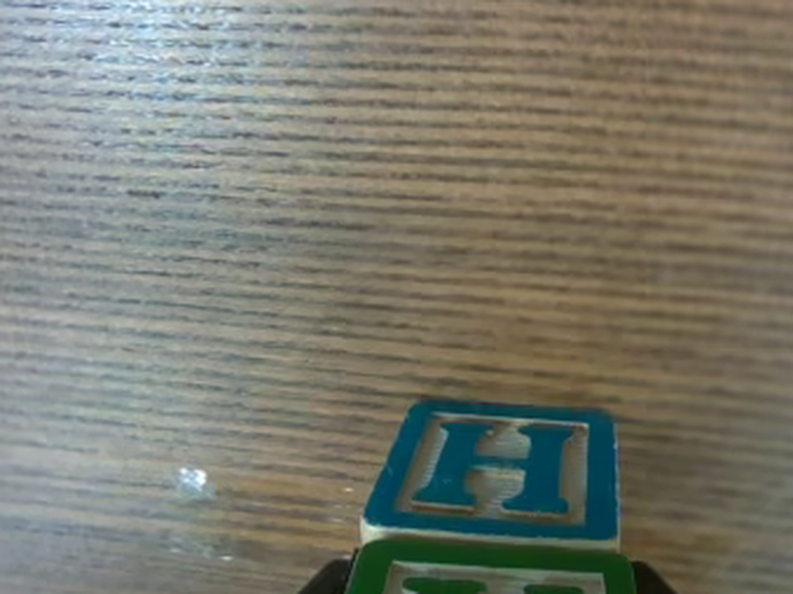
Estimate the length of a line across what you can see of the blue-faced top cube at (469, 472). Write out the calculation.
True span ≈ 2.9 cm
Endpoints: (383, 470), (615, 477)
Apparent span = √((615 − 383)² + (477 − 470)²) = 232 px
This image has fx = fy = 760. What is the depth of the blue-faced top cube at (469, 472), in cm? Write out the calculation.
Distance = focal length × true span / apparent span = 760 × 2.9 / 232 = 9.5 cm
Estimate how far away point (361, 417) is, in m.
0.116
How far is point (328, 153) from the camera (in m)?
0.101
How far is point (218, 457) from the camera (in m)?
0.121
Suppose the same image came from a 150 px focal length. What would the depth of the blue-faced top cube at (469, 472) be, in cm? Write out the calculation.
Distance = focal length × true span / apparent span = 150 × 2.9 / 232 = 1.9 cm
